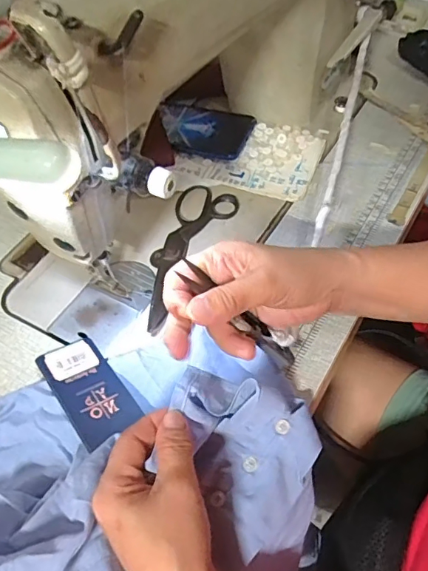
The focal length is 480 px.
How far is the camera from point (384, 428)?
50.5 cm

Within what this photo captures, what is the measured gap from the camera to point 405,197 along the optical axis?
47.8 centimetres

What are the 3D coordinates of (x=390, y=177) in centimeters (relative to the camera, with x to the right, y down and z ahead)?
(18.9, -11.3, 49.6)

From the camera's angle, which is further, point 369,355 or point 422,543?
point 369,355

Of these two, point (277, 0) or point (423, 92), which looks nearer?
point (277, 0)

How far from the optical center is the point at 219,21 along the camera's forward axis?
0.367 m

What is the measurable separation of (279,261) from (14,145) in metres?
0.157

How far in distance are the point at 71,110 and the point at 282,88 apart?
29.6cm

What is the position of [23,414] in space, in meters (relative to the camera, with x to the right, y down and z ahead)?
(-0.142, 0.100, 0.377)

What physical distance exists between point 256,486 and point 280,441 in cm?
3.5

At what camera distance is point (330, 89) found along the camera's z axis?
22.96 inches

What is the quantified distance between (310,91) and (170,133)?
15.9 centimetres

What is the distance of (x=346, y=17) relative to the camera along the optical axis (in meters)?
0.553

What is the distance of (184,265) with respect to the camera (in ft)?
1.016

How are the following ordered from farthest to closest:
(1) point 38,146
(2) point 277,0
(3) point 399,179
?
(3) point 399,179 → (2) point 277,0 → (1) point 38,146

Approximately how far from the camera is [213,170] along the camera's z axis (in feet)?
1.731

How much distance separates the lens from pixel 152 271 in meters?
0.459

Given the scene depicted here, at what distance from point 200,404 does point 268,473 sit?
6.7 cm

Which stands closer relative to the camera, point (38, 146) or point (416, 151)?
point (38, 146)

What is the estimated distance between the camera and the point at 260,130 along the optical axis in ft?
1.814

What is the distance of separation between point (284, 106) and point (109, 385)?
0.352 meters

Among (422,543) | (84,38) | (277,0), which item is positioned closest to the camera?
(84,38)

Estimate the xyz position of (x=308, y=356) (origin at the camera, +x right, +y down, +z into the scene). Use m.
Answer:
(0.080, 0.059, 0.384)
